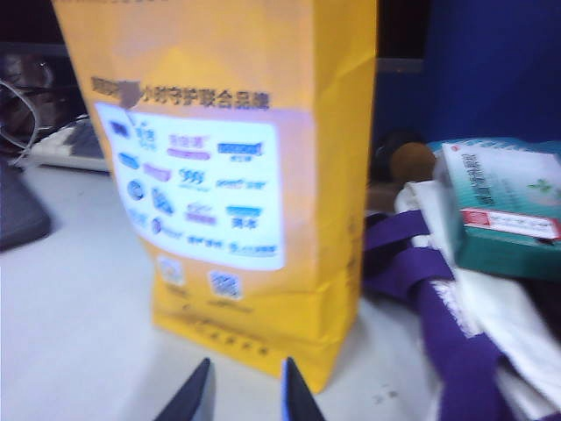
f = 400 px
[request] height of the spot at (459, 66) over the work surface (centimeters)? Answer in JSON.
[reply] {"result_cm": 15.6}
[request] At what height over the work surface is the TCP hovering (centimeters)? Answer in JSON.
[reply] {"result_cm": 17.3}
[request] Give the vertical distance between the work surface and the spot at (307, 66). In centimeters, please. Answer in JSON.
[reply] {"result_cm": 22.4}
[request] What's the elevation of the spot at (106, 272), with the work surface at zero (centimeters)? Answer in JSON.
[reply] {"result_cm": 0.0}
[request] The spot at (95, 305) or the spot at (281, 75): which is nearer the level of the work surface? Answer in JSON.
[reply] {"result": "spot at (95, 305)"}
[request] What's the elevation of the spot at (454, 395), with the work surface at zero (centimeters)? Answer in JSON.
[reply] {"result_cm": 3.3}
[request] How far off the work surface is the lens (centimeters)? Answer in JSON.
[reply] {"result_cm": 25.2}
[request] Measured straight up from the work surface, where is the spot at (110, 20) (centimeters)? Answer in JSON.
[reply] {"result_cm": 23.9}
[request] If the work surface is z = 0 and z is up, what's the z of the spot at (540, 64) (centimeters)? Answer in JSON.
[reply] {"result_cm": 16.4}
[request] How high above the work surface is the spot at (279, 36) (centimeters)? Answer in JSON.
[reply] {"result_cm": 23.5}
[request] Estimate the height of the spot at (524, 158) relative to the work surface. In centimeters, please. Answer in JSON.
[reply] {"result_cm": 11.0}
